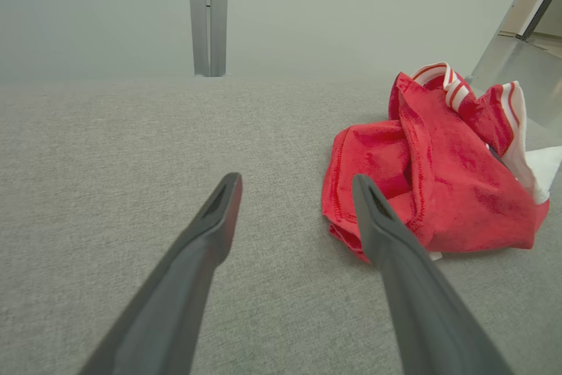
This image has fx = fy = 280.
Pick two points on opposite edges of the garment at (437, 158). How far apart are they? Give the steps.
Real size ≈ 18.1 cm
Edges: (328, 166), (525, 152)
Apparent size = √((525 − 328)² + (166 − 152)²) = 197 px
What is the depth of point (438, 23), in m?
0.848
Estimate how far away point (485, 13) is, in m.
0.894
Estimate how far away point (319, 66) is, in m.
0.792
